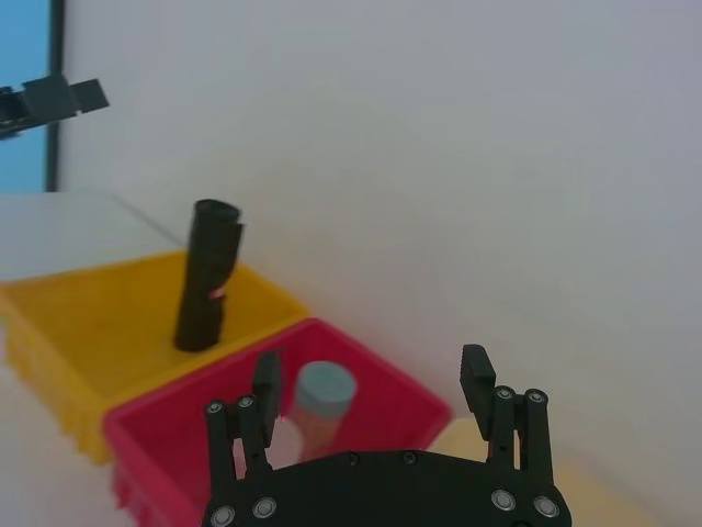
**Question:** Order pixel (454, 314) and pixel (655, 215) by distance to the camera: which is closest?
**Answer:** Pixel (655, 215) is in front.

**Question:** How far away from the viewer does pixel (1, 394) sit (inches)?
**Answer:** The depth is 14 in.

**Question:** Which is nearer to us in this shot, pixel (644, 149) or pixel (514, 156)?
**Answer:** It's pixel (644, 149).

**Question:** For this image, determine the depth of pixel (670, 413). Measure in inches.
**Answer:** Roughly 14 in.

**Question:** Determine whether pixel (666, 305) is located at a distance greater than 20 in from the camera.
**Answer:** no

